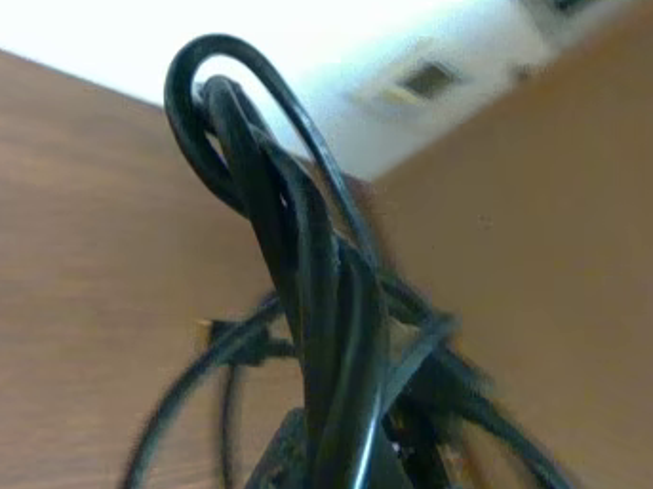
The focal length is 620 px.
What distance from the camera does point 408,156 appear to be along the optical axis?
3.379 ft

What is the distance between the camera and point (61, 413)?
44.8cm

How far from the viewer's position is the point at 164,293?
1.908 ft

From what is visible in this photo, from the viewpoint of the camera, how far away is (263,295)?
0.696 m

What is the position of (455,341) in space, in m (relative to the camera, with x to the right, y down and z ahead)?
(0.200, 0.149, 0.955)

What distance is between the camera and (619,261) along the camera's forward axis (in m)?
0.830

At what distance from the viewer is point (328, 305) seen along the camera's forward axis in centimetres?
8.9

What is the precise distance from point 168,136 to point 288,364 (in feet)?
0.949

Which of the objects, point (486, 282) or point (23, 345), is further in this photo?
point (486, 282)

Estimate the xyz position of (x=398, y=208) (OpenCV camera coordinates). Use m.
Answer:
(0.123, -0.062, 1.045)

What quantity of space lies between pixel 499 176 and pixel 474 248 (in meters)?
0.118

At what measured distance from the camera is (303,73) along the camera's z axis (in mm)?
750

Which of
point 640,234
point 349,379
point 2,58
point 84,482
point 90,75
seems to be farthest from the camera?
point 640,234

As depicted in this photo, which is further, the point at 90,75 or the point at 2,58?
the point at 90,75

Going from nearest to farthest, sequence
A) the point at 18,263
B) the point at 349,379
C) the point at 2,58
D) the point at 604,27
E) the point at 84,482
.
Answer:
1. the point at 349,379
2. the point at 84,482
3. the point at 18,263
4. the point at 2,58
5. the point at 604,27

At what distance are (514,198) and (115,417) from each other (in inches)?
26.18

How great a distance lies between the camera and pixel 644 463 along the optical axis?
0.783 meters

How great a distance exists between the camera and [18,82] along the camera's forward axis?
567mm

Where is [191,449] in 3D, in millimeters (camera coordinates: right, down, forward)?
(-111, 170, 519)

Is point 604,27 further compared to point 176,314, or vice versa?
point 604,27

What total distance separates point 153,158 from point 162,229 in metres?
0.090

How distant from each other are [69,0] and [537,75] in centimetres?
67.3

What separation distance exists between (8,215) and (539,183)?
708 mm
